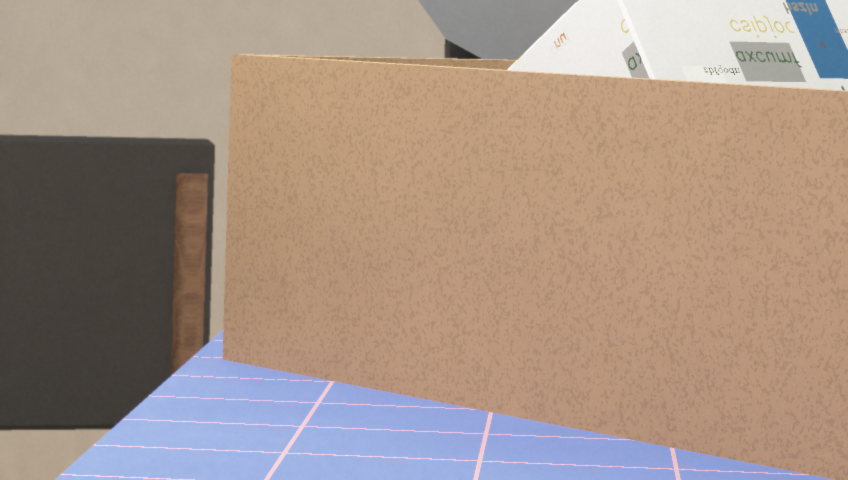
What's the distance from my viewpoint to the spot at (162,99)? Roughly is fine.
Approx. 376 cm

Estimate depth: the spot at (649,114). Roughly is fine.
Approx. 63 cm

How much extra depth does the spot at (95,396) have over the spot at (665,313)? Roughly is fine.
Approx. 207 cm

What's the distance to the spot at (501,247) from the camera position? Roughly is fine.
Approx. 67 cm

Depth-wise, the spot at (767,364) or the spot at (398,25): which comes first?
The spot at (767,364)

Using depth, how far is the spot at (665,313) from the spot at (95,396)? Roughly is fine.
Approx. 210 cm

